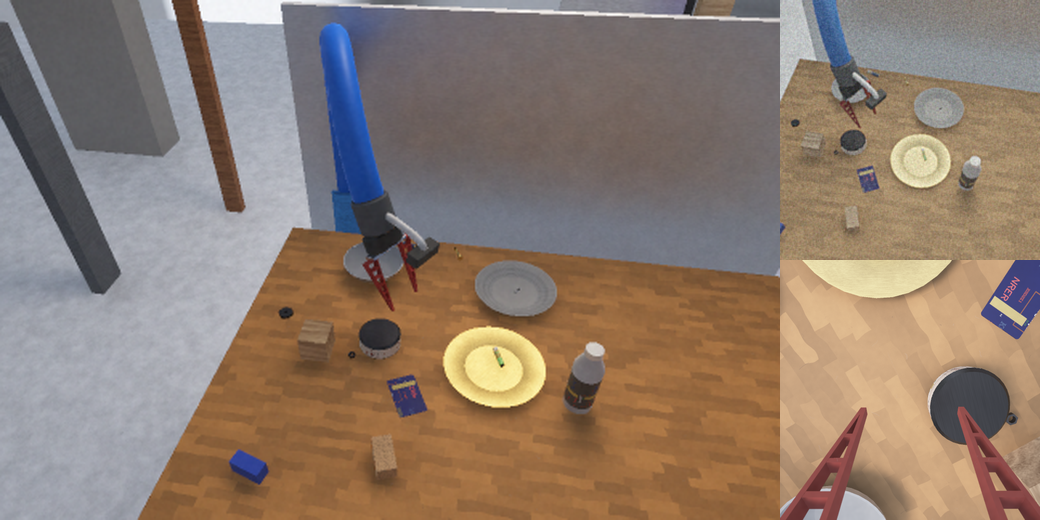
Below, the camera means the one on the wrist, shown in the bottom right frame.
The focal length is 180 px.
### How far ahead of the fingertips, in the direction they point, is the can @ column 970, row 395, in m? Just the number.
0.048

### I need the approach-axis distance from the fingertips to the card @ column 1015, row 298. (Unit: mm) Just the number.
119

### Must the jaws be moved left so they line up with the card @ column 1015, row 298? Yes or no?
no

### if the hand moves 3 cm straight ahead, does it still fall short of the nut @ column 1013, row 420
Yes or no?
yes

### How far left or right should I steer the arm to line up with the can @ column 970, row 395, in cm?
right by 6.0

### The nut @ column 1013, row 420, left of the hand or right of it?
right

